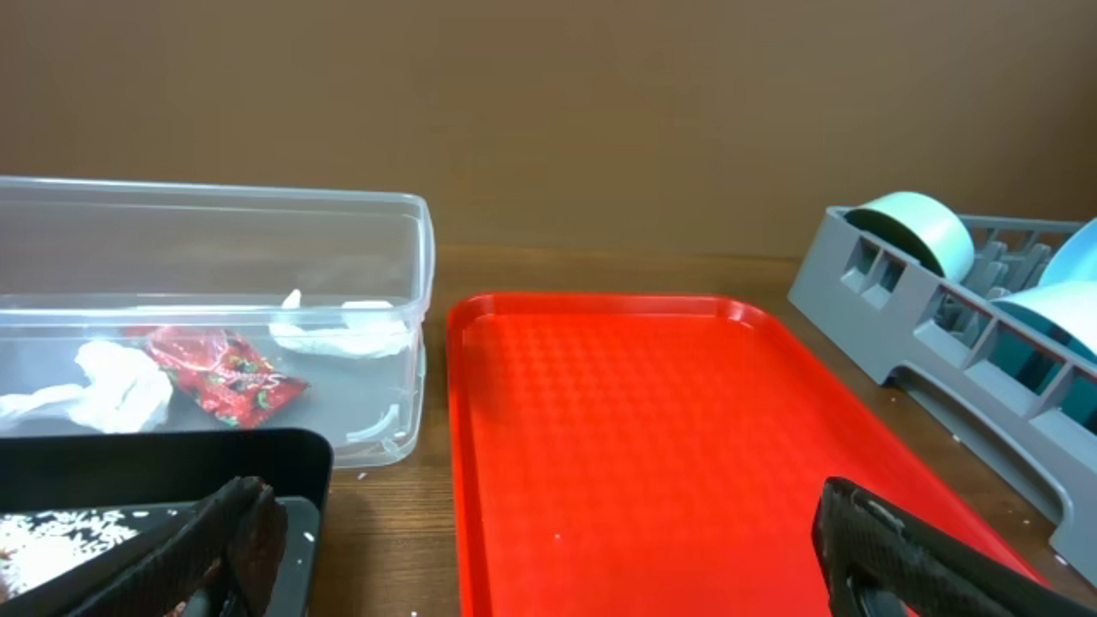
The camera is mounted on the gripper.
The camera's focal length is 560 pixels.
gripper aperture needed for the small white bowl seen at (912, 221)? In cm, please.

Around 5.0 cm.

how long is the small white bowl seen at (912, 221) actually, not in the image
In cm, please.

Around 9.5 cm.

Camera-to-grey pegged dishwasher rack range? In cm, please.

Around 43.1 cm.

